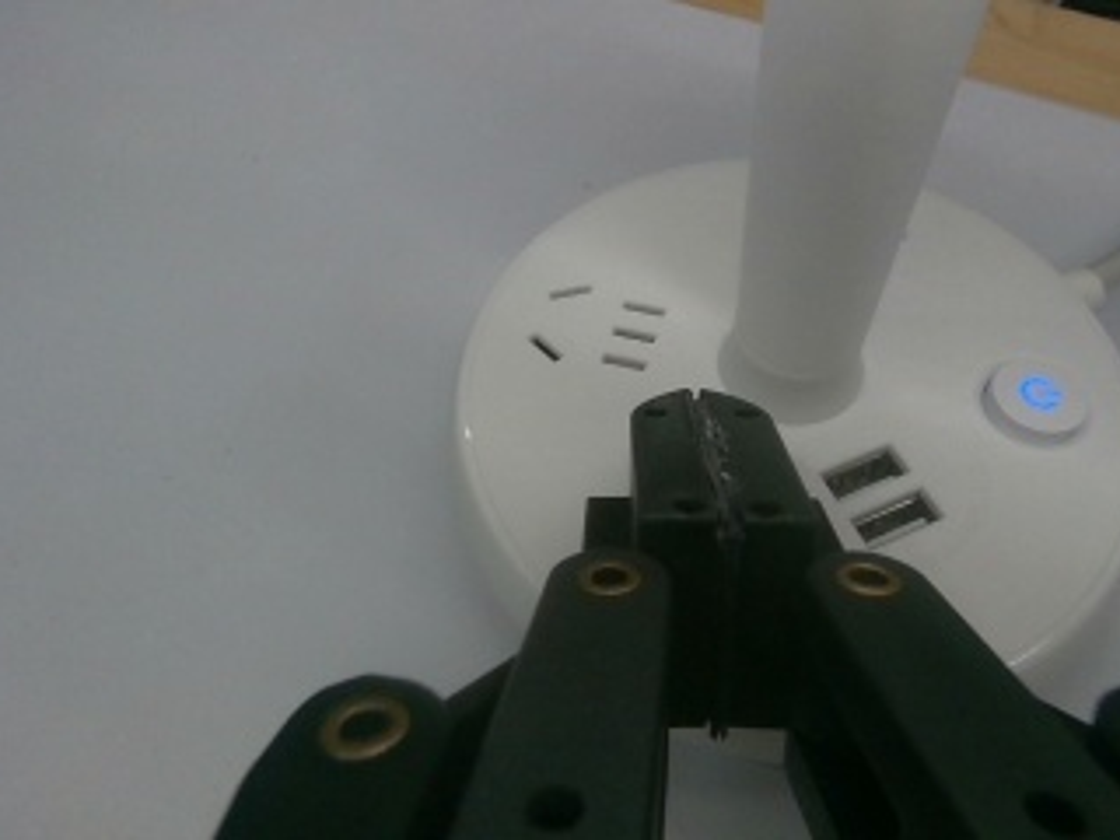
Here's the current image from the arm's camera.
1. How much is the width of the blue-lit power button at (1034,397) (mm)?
16 mm
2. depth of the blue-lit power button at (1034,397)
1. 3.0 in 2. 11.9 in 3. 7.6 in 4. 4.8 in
4.
